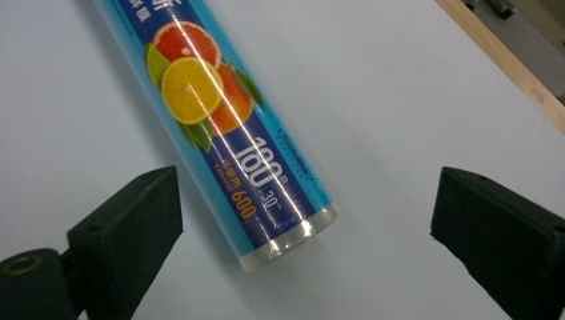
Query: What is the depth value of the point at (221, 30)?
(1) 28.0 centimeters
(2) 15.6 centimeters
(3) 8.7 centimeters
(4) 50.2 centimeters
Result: (2) 15.6 centimeters
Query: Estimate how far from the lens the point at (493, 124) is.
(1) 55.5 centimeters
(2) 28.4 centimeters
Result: (2) 28.4 centimeters
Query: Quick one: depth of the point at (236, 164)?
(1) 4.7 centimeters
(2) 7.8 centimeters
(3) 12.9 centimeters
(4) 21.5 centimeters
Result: (3) 12.9 centimeters
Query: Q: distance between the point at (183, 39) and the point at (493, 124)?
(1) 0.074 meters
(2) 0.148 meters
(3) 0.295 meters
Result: (3) 0.295 meters
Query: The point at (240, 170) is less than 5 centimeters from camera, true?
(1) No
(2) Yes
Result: (1) No
